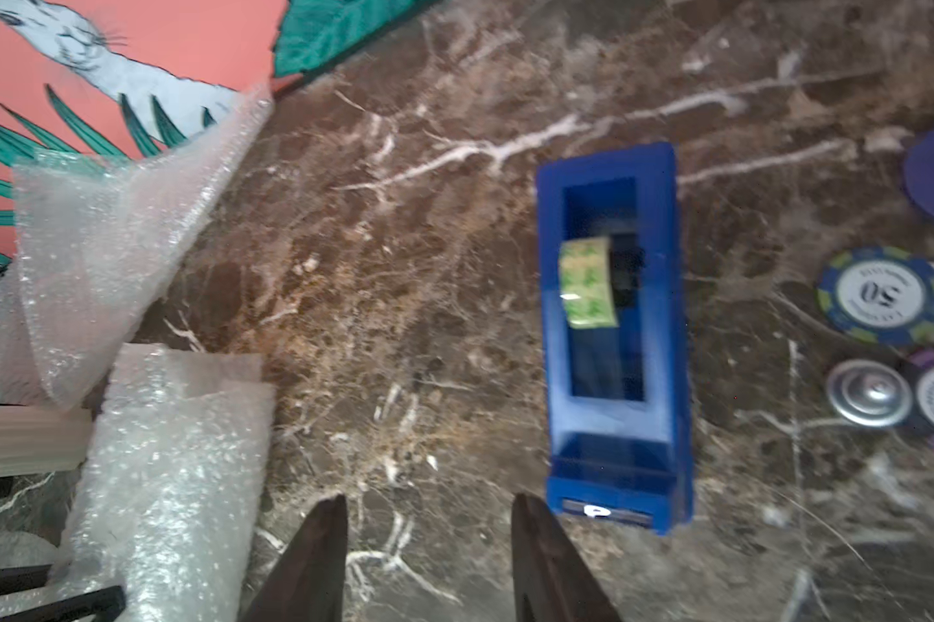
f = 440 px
To avoid the metal cap near (866, 395), the gripper should sidestep left.
Measured against the metal cap near (866, 395), the blue tape dispenser falls to the left in the image.
